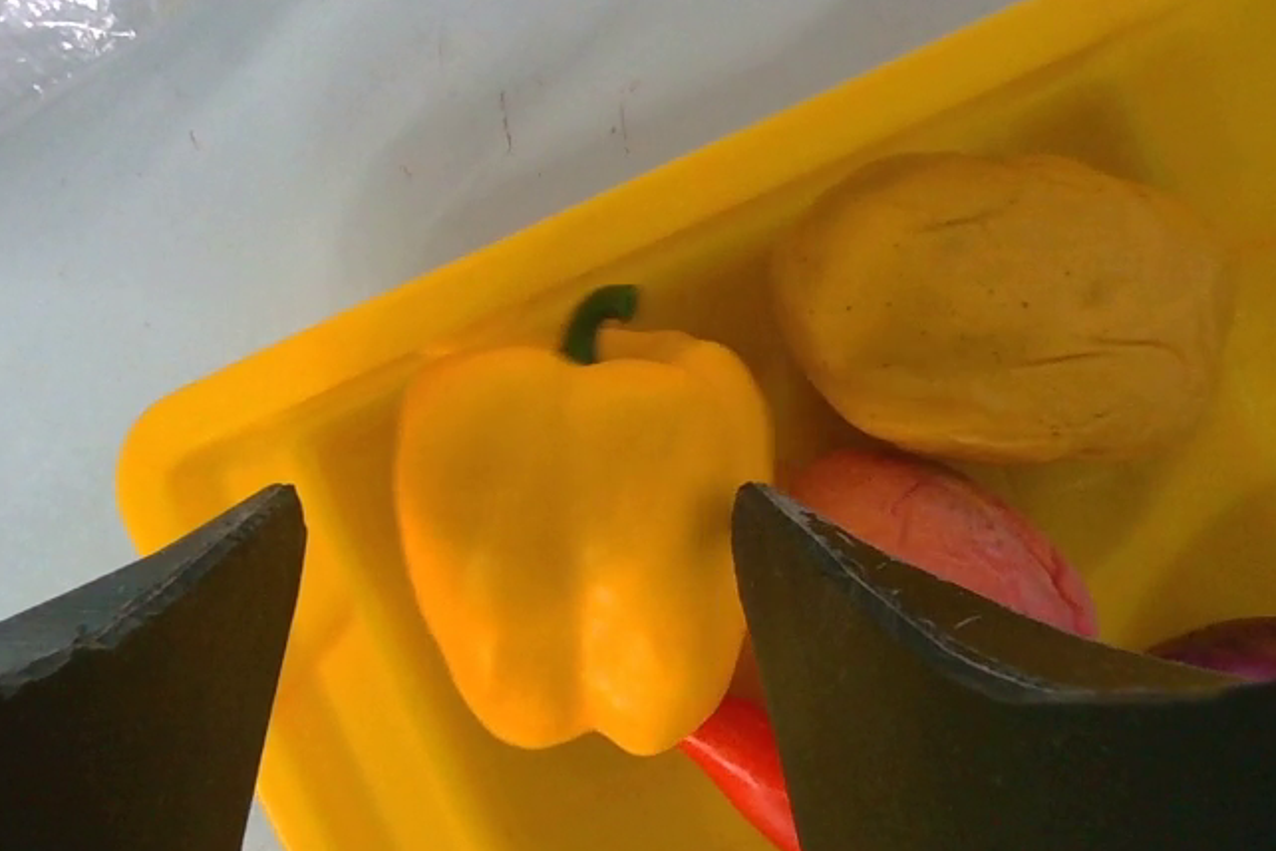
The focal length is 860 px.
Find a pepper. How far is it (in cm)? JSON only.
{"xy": [579, 454], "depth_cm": 14.2}
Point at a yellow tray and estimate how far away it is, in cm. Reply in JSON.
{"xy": [1165, 72], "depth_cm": 19.8}
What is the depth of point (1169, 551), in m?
0.206
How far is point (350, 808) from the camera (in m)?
0.176
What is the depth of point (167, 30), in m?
0.213
